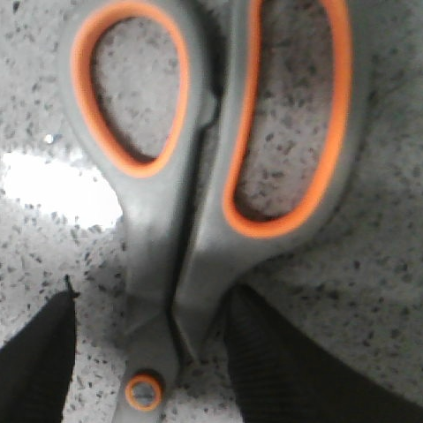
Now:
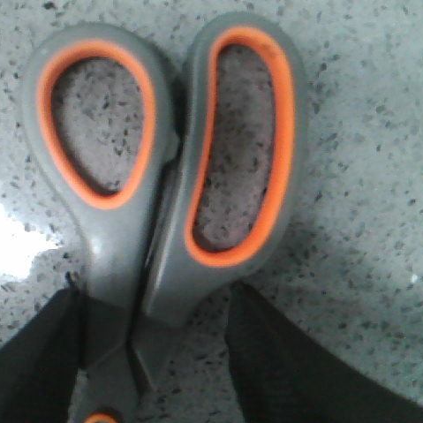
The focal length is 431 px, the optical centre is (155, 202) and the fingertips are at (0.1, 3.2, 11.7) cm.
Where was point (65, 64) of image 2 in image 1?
[100, 28]
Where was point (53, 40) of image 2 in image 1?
[85, 4]
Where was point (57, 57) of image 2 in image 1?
[89, 22]
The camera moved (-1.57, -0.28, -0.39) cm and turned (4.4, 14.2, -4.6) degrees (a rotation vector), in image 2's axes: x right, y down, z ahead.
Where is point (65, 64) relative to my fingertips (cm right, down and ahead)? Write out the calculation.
In image 1: (100, 28)
Lens distortion: small
With the camera's turn undone = (100, 28) rotated by (-4.4, -14.2, 4.6) degrees = (3, 48)
Parallax in x = 3 − 65 = -62 px
Pixels from centre = 3 − 155 = -152 px
Depth = (focal length × move right − pixels from centre × move ahead) / parallax = (431 × (-1.57) − (-152) × (-0.39)) / (-62) = (-676.67 − 59.28) / (-62) = -735.95 / (-62) = 11.9 cm
Right of the camera = (x − centre x) × depth / focal length = (65 − 155) × 11.9 / 431 = -2.5 cm
Down from the camera = (y − centre y) × depth / focal length = (64 − 202) × 11.9 / 431 = -3.8 cm
From the fingertips = (right, down, depth) − fingertips = (-2.5, -3.8, 11.9) − (0.1, 3.2, 11.7) = (-2.6, -7.0, 0.2) cm
Is that point where the fingertips would close? no
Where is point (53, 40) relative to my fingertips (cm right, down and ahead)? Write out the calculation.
In image 1: (85, 4)
Lens distortion: small
With the camera's turn undone = (85, 4) rotated by (-4.4, -14.2, 4.6) degrees = (-11, 21)
Parallax in x = -11 − 53 = -64 px
Pixels from centre = -11 − 155 = -166 px
Depth = (focal length × move right − pixels from centre × move ahead) / parallax = (431 × (-1.57) − (-166) × (-0.39)) / (-64) = (-676.67 − 64.74) / (-64) = -741.41 / (-64) = 11.6 cm
Right of the camera = (x − centre x) × depth / focal length = (53 − 155) × 11.6 / 431 = -2.7 cm
Down from the camera = (y − centre y) × depth / focal length = (40 − 202) × 11.6 / 431 = -4.4 cm
From the fingertips = (right, down, depth) − fingertips = (-2.7, -4.4, 11.6) − (0.1, 3.2, 11.7) = (-2.8, -7.6, -0.1) cm
Is that point where the fingertips would close? no
